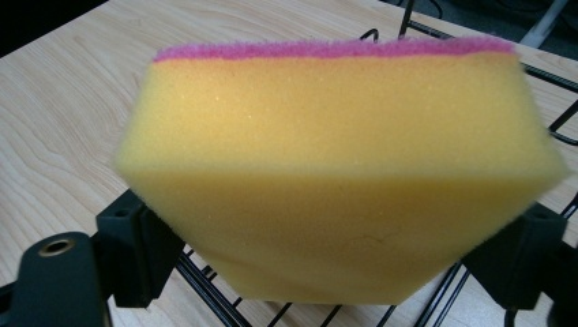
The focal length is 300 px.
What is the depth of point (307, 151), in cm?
3.9
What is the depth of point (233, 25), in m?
0.322
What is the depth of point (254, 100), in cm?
4.3
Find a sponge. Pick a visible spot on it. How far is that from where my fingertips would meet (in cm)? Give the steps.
Where the fingertips would meet: pixel (311, 180), depth ≈ 11.2 cm
Sponge: pixel (334, 160), depth ≈ 3.8 cm
Forward = object depth − fingertip depth = 3.8 − 11.2 = -7.4 cm
Right of the fingertips ≈ -0.3 cm
Down from the fingertips ≈ -0.7 cm
Straight-line distance = √(forward² + right² + down²) = √((-7.4)² + (-0.3)² + (-0.7)²) = 7.4 cm
